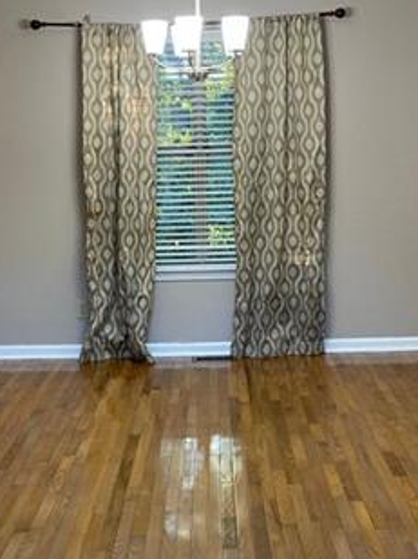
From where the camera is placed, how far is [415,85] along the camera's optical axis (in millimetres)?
6471

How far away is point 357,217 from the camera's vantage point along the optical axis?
657 cm

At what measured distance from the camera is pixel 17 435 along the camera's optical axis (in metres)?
5.02

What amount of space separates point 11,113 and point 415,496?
12.7 ft

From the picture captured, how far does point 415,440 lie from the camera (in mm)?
4823

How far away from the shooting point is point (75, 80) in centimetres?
645

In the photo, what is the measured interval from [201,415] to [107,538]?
5.59 ft

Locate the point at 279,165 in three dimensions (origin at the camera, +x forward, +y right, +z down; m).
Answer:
(6.48, 0.47, -0.75)

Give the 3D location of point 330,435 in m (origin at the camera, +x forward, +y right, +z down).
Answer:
(4.92, 0.64, 0.82)

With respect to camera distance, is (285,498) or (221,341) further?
(221,341)

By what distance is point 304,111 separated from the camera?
21.1 feet

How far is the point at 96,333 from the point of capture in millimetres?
6576

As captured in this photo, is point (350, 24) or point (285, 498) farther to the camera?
point (350, 24)

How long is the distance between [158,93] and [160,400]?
216cm

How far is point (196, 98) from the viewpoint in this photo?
21.6ft

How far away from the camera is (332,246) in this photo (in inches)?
259

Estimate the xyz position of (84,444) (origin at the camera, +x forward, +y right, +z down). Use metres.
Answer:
(4.84, -0.65, 0.86)

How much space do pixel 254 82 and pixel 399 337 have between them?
201 cm

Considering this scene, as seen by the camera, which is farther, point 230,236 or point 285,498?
point 230,236

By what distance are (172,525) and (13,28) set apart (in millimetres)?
3885

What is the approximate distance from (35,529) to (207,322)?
10.2 ft
